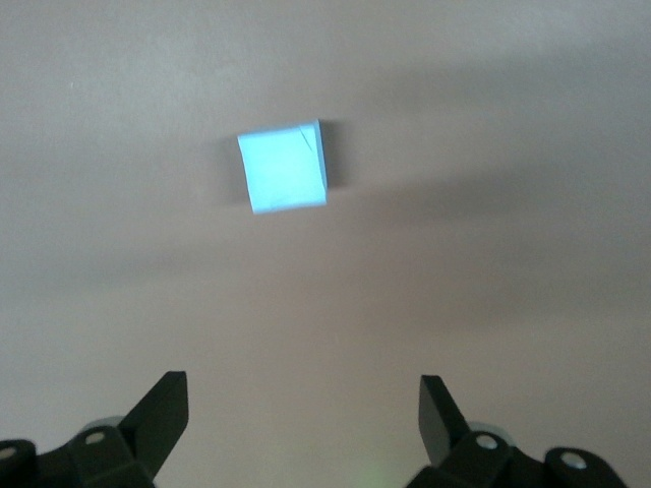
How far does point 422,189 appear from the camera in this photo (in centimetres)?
36.8

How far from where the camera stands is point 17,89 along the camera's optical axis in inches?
13.34

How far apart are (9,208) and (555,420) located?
0.643 meters

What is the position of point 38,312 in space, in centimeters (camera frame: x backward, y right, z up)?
(-42.6, -31.7, -7.0)

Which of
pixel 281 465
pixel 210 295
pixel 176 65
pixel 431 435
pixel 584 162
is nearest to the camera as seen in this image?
pixel 431 435

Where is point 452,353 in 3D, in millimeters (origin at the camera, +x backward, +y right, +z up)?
(-438, 138, -117)

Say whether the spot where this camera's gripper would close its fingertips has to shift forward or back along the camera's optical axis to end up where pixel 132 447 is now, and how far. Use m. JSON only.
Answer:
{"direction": "back", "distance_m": 0.053}

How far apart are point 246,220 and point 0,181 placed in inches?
9.23

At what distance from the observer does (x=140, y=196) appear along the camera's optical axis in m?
0.375

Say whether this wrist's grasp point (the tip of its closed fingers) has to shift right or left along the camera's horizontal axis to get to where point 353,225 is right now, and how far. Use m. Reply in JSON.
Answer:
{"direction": "right", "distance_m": 0.034}

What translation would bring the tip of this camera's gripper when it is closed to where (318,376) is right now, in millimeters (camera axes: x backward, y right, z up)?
(-289, -1, -85)

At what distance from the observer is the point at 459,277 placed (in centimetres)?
40.2

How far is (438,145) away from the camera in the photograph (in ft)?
1.156

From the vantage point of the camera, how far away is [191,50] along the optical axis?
325 mm

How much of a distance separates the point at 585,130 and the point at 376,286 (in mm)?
236

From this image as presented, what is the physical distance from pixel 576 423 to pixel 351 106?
1.503ft

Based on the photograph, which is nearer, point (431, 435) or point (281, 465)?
point (431, 435)

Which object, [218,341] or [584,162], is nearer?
[584,162]

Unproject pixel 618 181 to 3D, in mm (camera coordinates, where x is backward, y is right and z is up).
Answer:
(-362, 269, 62)

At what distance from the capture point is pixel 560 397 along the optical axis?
1.507 ft

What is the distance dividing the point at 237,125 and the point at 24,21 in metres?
0.184

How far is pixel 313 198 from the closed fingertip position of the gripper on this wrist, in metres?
0.184

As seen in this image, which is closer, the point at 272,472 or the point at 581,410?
the point at 581,410

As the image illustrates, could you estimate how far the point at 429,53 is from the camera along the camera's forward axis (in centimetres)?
32.3

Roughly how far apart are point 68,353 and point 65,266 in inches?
4.41

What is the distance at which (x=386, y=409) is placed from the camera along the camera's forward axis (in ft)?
1.543

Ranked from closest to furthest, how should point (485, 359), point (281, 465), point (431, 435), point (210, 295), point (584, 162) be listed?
point (431, 435), point (584, 162), point (210, 295), point (485, 359), point (281, 465)
